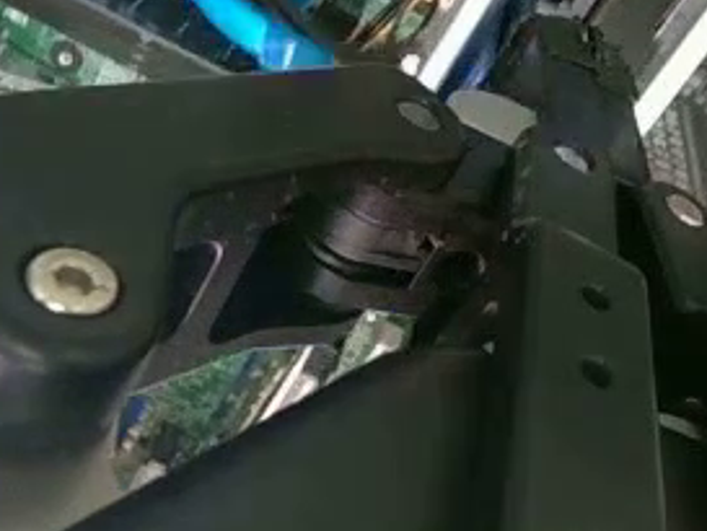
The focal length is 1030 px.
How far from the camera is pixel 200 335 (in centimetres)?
10.3

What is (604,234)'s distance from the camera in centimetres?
10.9

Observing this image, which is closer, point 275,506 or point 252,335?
point 275,506

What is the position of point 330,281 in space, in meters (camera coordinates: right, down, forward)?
(-0.002, 0.001, 0.111)

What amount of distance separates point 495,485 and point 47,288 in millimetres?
33

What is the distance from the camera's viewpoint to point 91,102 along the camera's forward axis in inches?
3.53

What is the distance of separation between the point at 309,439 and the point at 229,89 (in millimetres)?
39

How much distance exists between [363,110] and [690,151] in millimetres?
226

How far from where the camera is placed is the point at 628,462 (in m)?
0.074

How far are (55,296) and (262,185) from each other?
28mm

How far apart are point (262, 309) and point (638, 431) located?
1.75 inches

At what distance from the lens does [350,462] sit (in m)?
0.074

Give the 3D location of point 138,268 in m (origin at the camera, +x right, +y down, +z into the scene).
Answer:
(-0.015, 0.000, 0.077)

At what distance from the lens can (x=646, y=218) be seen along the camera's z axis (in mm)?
119

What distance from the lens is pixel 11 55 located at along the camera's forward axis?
0.376 meters

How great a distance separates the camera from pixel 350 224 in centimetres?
10.9

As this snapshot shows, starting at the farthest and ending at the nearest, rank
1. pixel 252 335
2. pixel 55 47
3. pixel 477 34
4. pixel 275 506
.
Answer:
pixel 55 47 > pixel 477 34 > pixel 252 335 > pixel 275 506

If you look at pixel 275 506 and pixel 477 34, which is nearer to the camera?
pixel 275 506

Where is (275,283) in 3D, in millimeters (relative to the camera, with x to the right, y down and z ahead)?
(-8, 2, 109)

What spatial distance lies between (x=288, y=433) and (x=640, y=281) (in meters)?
0.039

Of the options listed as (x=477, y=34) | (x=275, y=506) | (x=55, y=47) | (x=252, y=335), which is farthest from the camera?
(x=55, y=47)

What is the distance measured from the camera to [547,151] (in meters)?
0.123
